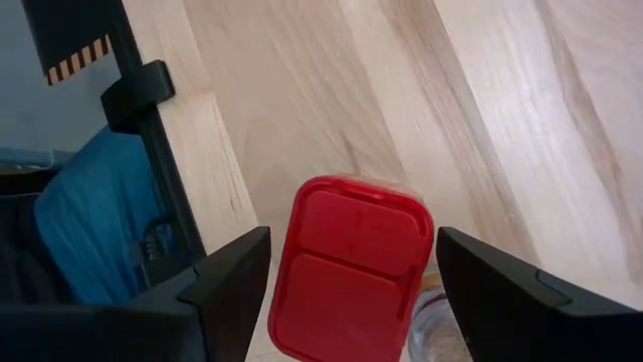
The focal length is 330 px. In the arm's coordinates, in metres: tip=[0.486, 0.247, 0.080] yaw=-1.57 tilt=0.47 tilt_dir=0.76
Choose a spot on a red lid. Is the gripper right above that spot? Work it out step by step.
Red lid: pixel (351, 266)
Where the gripper would land: (355, 236)
Offset right in the picture ≈ 0.000 m
Offset up in the picture ≈ -0.010 m
Picture right, in the arm's axes = (cos(yaw), sin(yaw)) = (cos(-1.57), sin(-1.57)) = (0.001, -1.000)
Picture up, in the arm's axes = (-sin(yaw), cos(yaw)) = (1.000, 0.001)
Move = offset right · picture right + offset up · picture up = 0.000 · (0.001, -1.000) + (-0.010) · (1.000, 0.001) = (-0.010, 0.000) m
Goal = tip + move = (0.486, 0.247) + (-0.010, 0.000) = (0.476, 0.247) m
Length of the move = √((-0.010)² + 0.000²) = 0.010 m
Lined up (within 0.02 m)? 0.010 < 0.02, so yes
